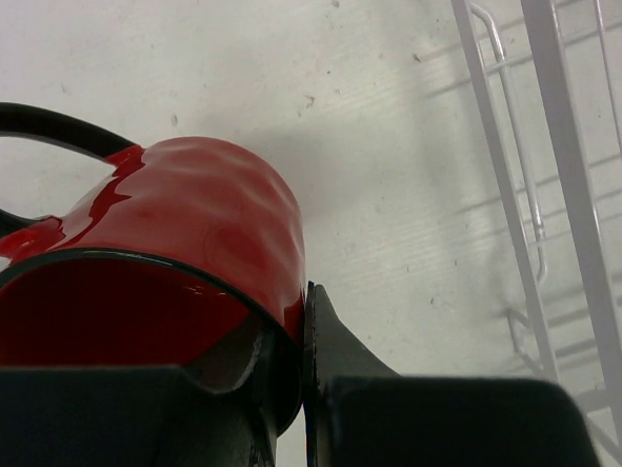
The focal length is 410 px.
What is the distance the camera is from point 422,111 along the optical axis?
0.220 meters

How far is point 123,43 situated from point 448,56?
171 mm

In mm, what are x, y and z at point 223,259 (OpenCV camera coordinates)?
(-20, 6, 96)

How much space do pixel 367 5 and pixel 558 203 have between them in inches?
5.94

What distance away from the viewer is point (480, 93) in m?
0.217

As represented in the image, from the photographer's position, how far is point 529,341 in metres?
0.250

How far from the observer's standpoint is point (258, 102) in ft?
0.727

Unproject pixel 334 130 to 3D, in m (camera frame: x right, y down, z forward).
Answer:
(0.013, -0.056, 0.224)

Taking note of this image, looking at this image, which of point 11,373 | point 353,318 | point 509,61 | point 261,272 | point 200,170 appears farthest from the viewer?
point 353,318

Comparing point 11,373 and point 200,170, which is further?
point 200,170

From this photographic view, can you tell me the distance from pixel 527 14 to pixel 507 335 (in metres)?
0.180

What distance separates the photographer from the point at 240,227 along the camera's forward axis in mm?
112

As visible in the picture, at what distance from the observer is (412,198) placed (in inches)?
9.12

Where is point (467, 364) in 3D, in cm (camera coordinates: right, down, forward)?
(9.9, 8.2, 25.5)

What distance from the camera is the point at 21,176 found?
234mm

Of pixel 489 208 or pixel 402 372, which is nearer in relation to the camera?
pixel 489 208

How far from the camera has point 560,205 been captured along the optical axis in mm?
230

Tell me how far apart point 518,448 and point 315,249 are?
8.21 inches

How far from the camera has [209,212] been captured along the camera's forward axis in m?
0.114

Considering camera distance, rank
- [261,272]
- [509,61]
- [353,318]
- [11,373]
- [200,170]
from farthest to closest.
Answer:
[353,318] → [509,61] → [200,170] → [261,272] → [11,373]

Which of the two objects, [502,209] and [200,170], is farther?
[502,209]

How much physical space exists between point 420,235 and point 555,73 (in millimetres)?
110

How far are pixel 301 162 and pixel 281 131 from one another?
0.020 meters
